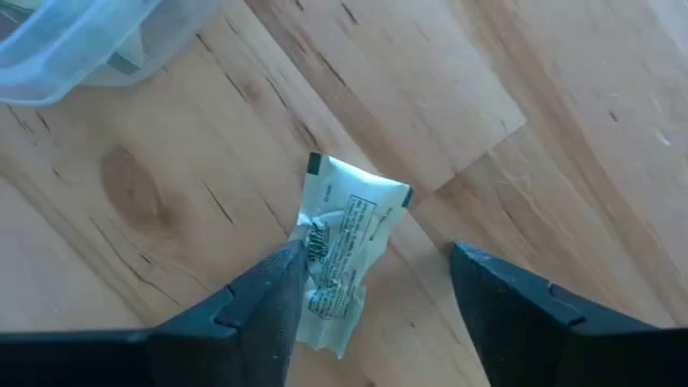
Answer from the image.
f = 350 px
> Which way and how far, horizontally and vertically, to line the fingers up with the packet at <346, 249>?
Left 1.1cm, up 0.9cm
